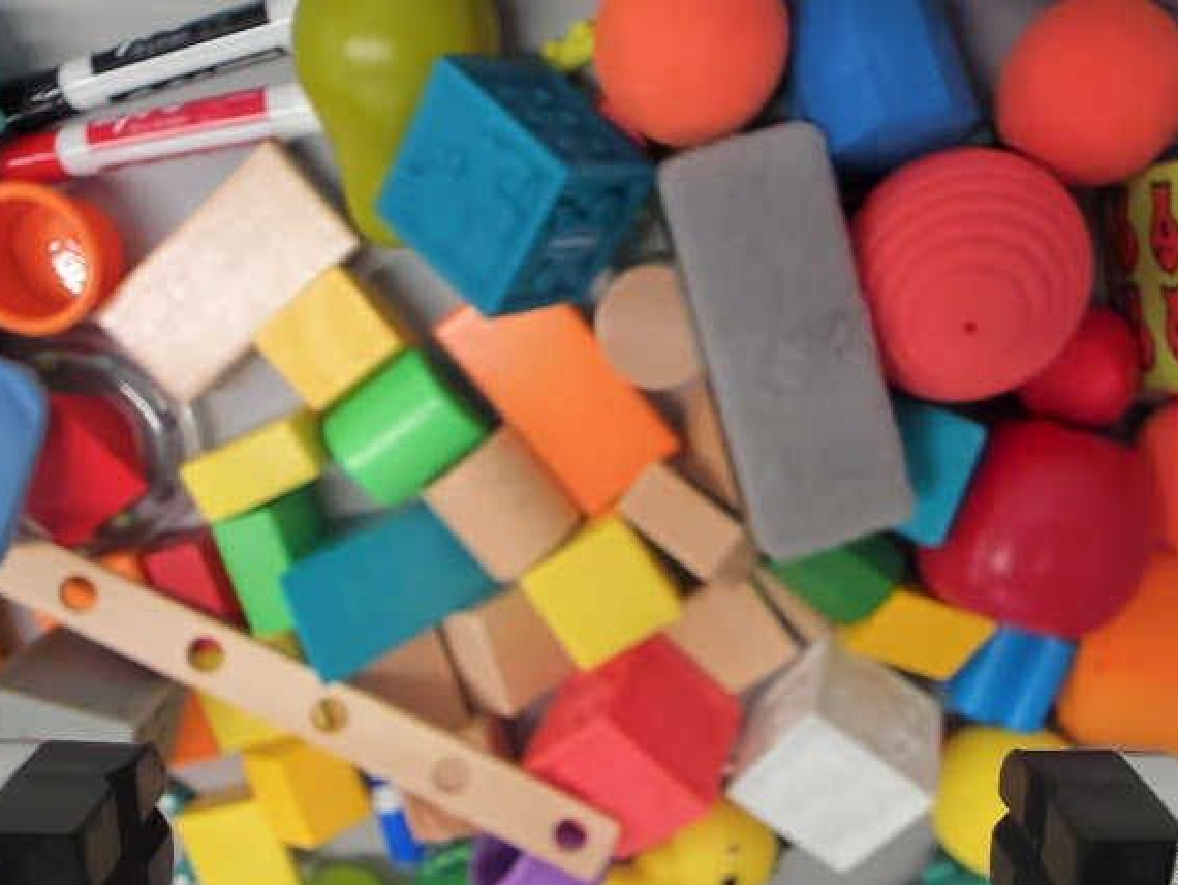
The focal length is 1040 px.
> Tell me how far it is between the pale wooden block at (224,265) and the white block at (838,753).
11.0 inches.
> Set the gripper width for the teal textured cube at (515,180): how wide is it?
3.1 inches.
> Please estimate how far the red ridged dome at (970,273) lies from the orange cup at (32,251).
12.9 inches.
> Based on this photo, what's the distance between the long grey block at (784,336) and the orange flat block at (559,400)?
3.8 inches.
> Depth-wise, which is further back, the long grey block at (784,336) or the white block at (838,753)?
The white block.
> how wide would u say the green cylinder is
1.9 inches.
